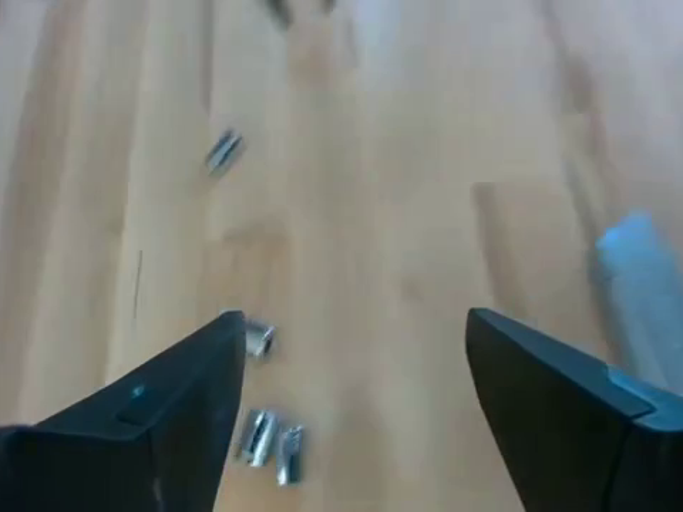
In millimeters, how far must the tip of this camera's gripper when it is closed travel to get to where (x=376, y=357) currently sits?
90

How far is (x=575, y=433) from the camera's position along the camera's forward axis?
69 mm

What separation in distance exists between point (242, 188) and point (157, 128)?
0.223 feet

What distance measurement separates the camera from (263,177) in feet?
0.770

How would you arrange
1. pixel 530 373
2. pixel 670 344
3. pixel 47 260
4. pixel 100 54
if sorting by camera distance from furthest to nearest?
pixel 100 54 → pixel 47 260 → pixel 670 344 → pixel 530 373

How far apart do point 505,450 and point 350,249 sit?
0.436 ft

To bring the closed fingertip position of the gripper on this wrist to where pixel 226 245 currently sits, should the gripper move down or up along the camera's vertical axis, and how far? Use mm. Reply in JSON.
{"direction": "up", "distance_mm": 23}

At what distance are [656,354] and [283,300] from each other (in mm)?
145

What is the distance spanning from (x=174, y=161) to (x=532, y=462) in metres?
0.223

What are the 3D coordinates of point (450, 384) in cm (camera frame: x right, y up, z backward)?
(4.4, -5.2, -18.8)

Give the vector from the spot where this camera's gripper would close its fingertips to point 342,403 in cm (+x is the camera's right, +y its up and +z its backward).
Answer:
(-0.8, -4.3, -8.2)

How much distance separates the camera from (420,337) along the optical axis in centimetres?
19.6

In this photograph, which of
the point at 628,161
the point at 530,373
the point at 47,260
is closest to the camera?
the point at 530,373

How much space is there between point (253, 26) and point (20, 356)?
0.218m

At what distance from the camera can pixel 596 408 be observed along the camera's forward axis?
65 mm

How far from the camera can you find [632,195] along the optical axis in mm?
203

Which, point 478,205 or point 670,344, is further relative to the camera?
point 478,205

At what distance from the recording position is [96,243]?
0.236 metres

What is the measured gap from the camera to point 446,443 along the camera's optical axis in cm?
18.1

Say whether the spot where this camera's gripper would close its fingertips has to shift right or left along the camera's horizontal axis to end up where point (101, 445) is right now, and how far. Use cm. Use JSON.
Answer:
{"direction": "left", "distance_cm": 3.4}

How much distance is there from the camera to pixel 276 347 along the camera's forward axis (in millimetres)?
204

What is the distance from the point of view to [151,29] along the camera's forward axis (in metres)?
0.284

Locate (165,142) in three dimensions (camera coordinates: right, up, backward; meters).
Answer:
(-0.097, 0.062, -0.252)

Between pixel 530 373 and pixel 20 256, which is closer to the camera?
pixel 530 373

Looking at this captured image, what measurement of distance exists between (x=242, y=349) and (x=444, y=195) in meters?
0.144

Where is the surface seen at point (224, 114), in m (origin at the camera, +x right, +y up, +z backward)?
(-0.065, 0.078, -0.252)

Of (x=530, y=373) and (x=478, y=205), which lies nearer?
(x=530, y=373)
